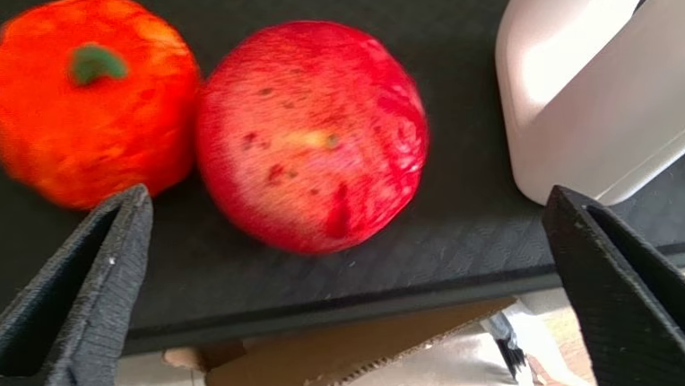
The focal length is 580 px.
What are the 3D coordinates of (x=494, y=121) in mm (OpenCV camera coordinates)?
(66, -31, 260)

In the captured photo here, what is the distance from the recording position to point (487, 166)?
252mm

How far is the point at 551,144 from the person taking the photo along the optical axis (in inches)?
8.84

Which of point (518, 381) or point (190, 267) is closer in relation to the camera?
point (190, 267)

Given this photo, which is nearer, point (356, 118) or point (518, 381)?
point (356, 118)

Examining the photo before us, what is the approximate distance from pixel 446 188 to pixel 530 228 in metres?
0.037

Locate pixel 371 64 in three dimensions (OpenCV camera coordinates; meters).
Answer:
(0.008, -0.037, 0.173)

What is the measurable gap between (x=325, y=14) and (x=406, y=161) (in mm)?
122

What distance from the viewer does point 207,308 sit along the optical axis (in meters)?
0.218

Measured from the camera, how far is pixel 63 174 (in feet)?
0.608

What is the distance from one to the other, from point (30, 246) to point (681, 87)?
0.232m

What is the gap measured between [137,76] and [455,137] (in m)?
0.135

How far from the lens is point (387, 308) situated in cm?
22.3

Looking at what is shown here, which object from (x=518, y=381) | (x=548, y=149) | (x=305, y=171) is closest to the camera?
(x=305, y=171)

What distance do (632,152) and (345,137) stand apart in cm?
10.2

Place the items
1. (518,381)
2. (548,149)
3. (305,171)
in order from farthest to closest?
(518,381) → (548,149) → (305,171)

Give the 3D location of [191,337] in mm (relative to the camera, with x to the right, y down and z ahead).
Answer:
(-56, 53, 209)

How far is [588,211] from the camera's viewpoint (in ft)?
0.370

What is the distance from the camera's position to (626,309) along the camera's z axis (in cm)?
9.5

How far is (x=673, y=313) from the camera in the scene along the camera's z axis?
0.296ft

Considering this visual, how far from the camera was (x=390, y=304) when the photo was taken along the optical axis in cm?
22.3

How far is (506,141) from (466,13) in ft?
0.214

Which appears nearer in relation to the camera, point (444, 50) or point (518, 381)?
point (444, 50)
